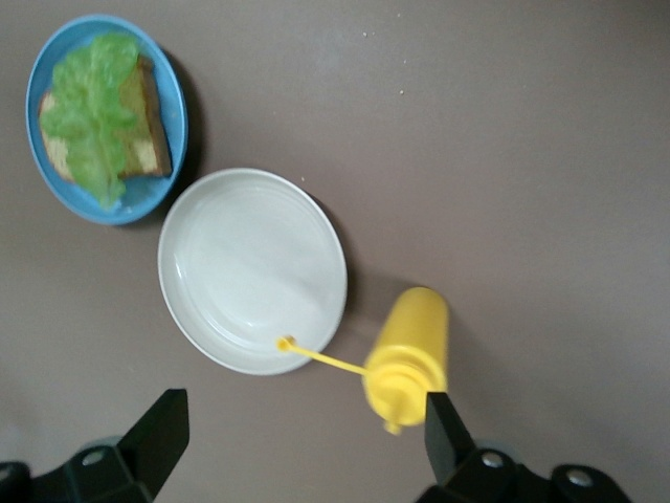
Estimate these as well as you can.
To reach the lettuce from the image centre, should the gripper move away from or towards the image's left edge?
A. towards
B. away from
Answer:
A
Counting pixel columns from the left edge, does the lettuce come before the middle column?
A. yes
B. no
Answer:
A
